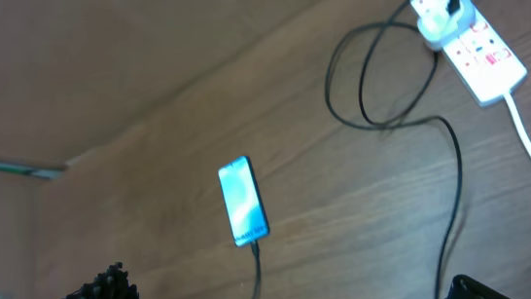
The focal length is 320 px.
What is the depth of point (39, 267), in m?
0.914
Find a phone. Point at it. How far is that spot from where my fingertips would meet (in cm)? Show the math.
Where the fingertips would meet: pixel (295, 290), depth ≈ 9.5 cm
Phone: pixel (238, 185), depth ≈ 59.6 cm
Forward = object depth - fingertip depth = 59.6 - 9.5 = 50.1 cm
Right of the fingertips ≈ -10.7 cm
Down from the fingertips ≈ -1.3 cm
Straight-line distance = sqrt(forward^2 + right^2 + down^2) = sqrt(50.1^2 + (-10.7)^2 + (-1.3)^2) = 51.2 cm
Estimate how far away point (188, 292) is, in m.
0.625
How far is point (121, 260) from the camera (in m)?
0.739
